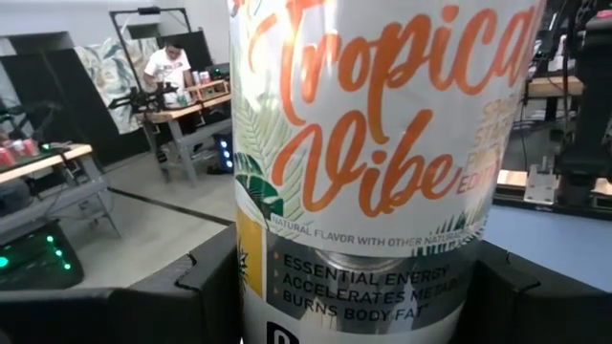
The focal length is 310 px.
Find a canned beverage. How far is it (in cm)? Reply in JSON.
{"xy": [377, 82], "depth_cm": 4.9}
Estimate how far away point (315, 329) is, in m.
0.062
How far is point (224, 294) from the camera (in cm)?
7.2
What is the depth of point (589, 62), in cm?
42.0
